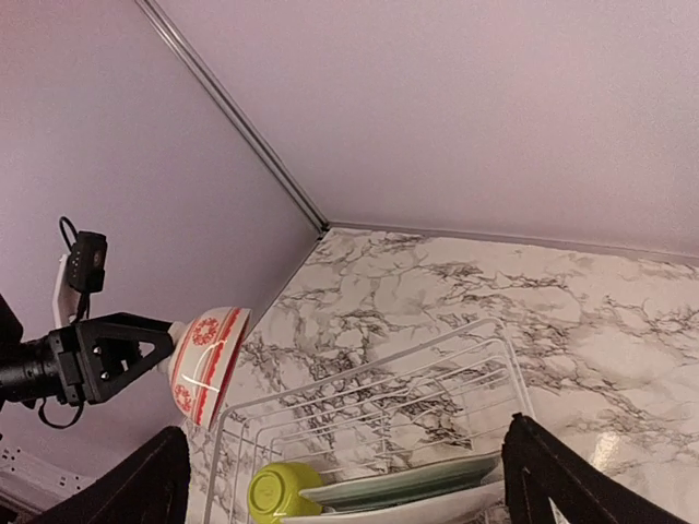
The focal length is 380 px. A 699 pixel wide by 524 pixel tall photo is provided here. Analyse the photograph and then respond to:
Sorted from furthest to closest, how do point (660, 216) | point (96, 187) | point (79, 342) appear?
point (96, 187)
point (660, 216)
point (79, 342)

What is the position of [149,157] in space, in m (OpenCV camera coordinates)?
(-0.391, -0.209, 0.685)

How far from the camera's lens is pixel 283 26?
51.8 cm

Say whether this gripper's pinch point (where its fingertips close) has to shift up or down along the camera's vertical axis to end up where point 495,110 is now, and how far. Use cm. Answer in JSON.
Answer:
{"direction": "up", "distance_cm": 24.4}

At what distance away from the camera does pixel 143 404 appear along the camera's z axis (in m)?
0.715

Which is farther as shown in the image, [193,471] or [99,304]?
[99,304]

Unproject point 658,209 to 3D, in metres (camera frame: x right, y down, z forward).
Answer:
(0.411, -0.065, 0.363)

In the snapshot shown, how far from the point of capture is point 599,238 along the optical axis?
0.469 metres

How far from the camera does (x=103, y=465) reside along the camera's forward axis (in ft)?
2.130

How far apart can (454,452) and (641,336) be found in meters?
0.271

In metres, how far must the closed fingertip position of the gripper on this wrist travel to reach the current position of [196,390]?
0.192

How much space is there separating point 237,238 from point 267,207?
10.6 cm

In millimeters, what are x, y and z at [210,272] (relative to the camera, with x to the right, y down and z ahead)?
(-289, 28, 805)

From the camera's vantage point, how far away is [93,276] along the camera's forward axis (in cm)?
29.0

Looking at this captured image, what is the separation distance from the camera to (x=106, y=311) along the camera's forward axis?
2.155 feet

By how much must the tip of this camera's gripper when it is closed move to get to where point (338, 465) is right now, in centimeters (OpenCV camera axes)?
(-0.4, 23.4, 37.7)

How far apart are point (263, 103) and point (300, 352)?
0.500m

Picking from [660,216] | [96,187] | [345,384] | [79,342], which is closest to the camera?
[79,342]

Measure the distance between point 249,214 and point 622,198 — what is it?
74.5cm

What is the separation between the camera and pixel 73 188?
1.935ft

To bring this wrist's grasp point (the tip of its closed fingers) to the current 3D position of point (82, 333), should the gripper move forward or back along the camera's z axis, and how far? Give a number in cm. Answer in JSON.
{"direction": "forward", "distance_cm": 14.8}

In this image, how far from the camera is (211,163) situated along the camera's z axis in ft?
2.563

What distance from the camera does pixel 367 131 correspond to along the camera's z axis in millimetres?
615

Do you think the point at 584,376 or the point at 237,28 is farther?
the point at 237,28

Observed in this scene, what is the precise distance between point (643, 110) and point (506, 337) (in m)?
0.337

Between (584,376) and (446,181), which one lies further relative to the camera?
(446,181)

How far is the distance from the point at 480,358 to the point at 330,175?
496mm
